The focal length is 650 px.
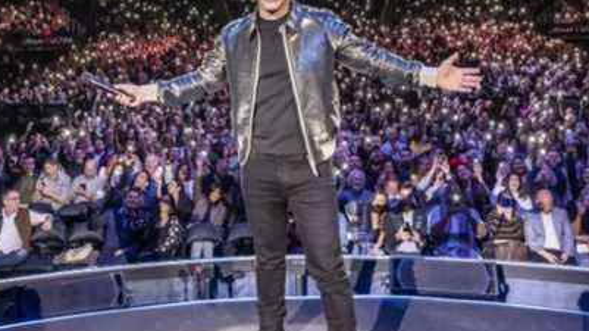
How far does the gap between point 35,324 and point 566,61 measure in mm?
20296

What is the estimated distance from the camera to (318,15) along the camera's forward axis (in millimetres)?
2335

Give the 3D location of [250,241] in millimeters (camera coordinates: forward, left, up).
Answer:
(5875, 397, -680)

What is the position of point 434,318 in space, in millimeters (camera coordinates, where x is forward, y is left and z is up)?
(3073, -643, -704)

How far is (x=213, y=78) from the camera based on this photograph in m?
2.59

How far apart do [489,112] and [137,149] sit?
27.1ft

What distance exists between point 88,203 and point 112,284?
4602 millimetres

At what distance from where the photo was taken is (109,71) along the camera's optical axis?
1961 centimetres

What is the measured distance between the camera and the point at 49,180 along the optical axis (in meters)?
8.43

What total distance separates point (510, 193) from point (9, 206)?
16.4 ft

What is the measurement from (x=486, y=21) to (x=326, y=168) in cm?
2570

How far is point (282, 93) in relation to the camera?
7.63ft

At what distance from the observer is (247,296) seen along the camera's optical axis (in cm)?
347

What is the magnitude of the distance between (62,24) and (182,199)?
1908cm

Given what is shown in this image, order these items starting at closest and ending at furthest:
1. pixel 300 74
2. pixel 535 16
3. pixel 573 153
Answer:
pixel 300 74
pixel 573 153
pixel 535 16

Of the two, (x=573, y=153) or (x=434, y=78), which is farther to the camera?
(x=573, y=153)

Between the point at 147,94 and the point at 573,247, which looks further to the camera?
the point at 573,247

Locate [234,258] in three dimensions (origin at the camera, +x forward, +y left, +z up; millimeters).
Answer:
(3683, 339, -516)

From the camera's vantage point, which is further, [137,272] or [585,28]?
[585,28]

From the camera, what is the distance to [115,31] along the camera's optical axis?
2751 centimetres

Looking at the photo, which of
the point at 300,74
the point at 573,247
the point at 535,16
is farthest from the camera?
the point at 535,16

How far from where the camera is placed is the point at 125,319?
3.04 m
